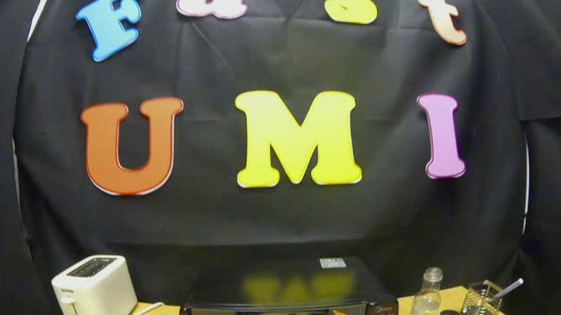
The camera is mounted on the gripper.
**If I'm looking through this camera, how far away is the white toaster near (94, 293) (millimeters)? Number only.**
421

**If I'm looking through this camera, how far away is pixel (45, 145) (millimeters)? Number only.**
634

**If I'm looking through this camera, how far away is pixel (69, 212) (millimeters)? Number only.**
645

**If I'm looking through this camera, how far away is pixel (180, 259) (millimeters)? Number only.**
675

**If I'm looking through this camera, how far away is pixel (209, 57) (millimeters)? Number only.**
777

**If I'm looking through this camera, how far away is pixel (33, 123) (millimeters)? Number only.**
620

